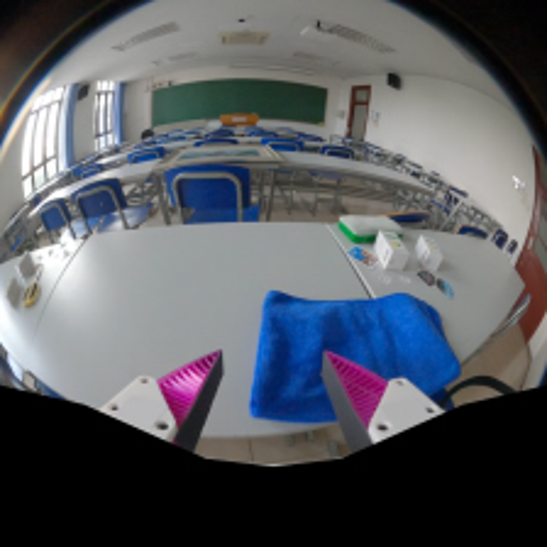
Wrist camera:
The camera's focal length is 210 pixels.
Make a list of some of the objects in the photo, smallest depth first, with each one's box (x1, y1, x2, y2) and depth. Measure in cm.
- blue towel: [249, 291, 462, 422]; 24.3 cm
- white small box: [374, 232, 410, 271]; 34.7 cm
- white small box: [415, 234, 442, 271]; 37.1 cm
- blue chair: [386, 210, 432, 227]; 56.5 cm
- blue chair: [164, 164, 259, 225]; 82.8 cm
- blue chair: [127, 147, 166, 164]; 145.3 cm
- blue chair: [261, 137, 303, 151]; 164.7 cm
- blue chair: [320, 144, 354, 159]; 174.0 cm
- brown door: [347, 85, 371, 142]; 438.0 cm
- green chalkboard: [151, 78, 327, 127]; 450.4 cm

